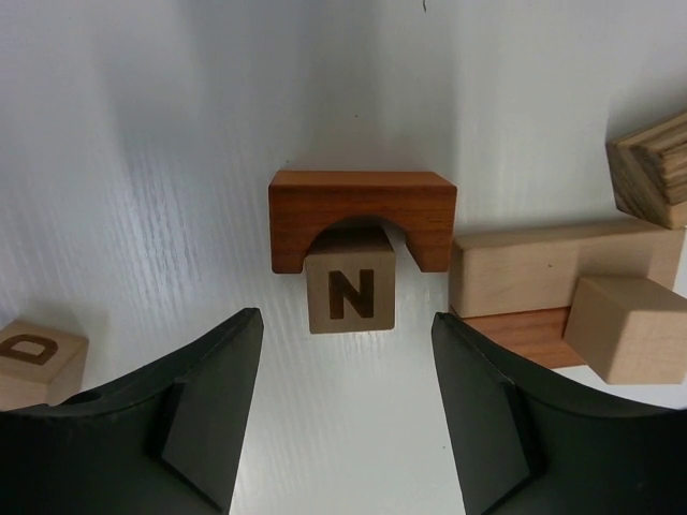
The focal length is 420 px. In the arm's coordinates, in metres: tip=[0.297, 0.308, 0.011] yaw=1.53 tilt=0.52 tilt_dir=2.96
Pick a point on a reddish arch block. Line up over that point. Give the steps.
Reddish arch block: pixel (362, 199)
Spot straight below the gripper: (343, 324)
Error right in the image ≈ 0.006 m
Error up in the image ≈ 0.045 m
Image right, in the arm's axes = (cos(yaw), sin(yaw)) = (cos(1.53), sin(1.53)) = (0.041, 0.999)
Image up, in the arm's axes = (-sin(yaw), cos(yaw)) = (-0.999, 0.041)
Move = error right · image right + error up · image up = 0.006 · (0.041, 0.999) + 0.045 · (-0.999, 0.041) = (-0.045, 0.008) m
Goal = tip + move = (0.297, 0.308) + (-0.045, 0.008) = (0.252, 0.316) m
Distance to move = √((-0.045)² + 0.008²) = 0.046 m
Already lined up (within 0.02 m)? 0.046 ≥ 0.02, so no
